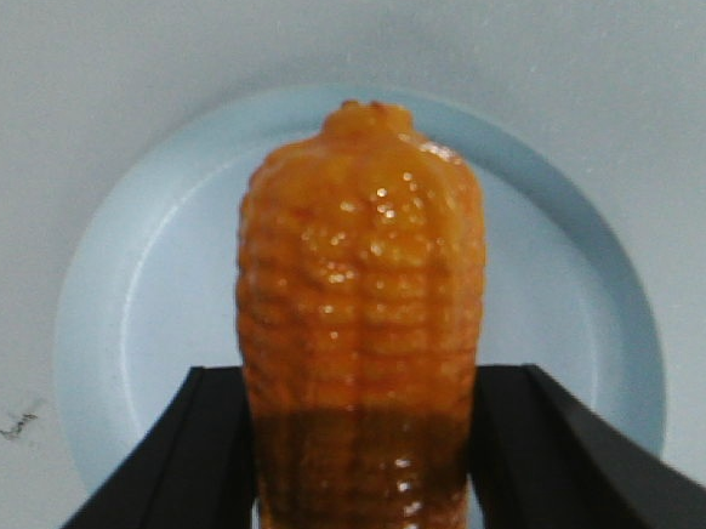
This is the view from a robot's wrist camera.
- the depth at point column 580, row 342, in centimeters? Reply in plain English.
- The depth is 18.5 cm.
- Which is nearer to the camera, would you say: point column 434, row 404 or point column 497, row 345? Reply in plain English.
- It's point column 434, row 404.
- If you measured from the camera, how much farther would point column 386, row 46 be than point column 387, row 354, in centimeters? Reply in plain English.
- Approximately 9.1 cm.
- Camera-to-point column 556, row 11 range, in centimeters? Reply in plain English.
- The depth is 17.3 cm.
- Tell me the distance between the camera and point column 644, row 243. Use centimeters. Reply in plain English.
- The camera is 17.8 cm from point column 644, row 243.
- Point column 580, row 342 to point column 386, row 46, how far, in centimeters? Reply in plain English.
- They're about 10.8 cm apart.
